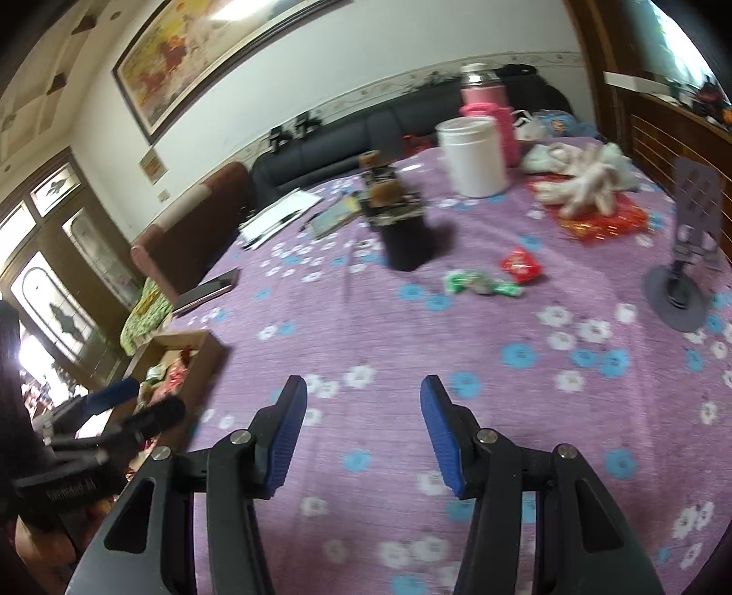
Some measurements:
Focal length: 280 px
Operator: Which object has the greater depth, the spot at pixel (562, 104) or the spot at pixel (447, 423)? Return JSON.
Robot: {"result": "spot at pixel (562, 104)"}
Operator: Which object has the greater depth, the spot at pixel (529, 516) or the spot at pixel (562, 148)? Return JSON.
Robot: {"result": "spot at pixel (562, 148)"}
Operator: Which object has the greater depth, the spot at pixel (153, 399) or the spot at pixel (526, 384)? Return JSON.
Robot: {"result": "spot at pixel (153, 399)"}
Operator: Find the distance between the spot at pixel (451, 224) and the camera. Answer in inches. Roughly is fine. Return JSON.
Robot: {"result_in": 12}
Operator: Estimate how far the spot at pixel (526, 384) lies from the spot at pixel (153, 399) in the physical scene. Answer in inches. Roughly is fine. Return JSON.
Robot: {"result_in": 19}
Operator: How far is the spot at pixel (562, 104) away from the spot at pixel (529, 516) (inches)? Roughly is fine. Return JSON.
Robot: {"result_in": 62}
